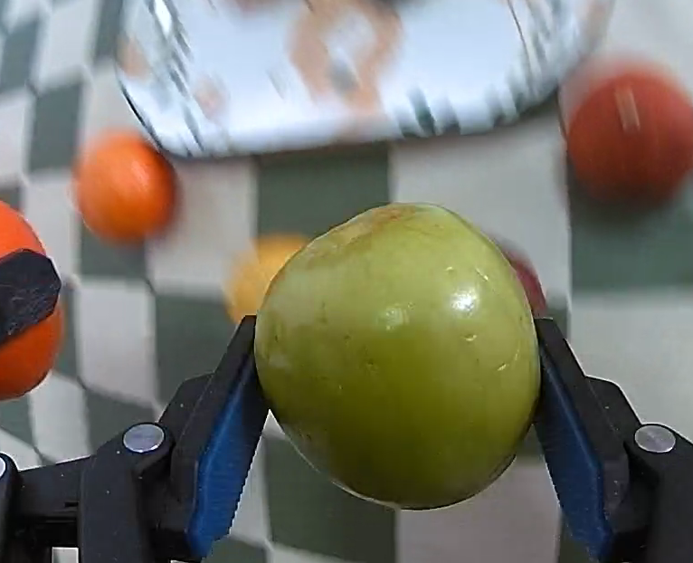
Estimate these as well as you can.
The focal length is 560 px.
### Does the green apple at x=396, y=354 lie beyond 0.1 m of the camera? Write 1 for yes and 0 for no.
0

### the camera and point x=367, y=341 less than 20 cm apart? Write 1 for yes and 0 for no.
1

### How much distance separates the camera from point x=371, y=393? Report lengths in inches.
3.5

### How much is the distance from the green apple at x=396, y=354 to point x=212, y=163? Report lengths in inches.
10.4

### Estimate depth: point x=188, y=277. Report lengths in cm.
33.3

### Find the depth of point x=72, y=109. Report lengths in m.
0.386

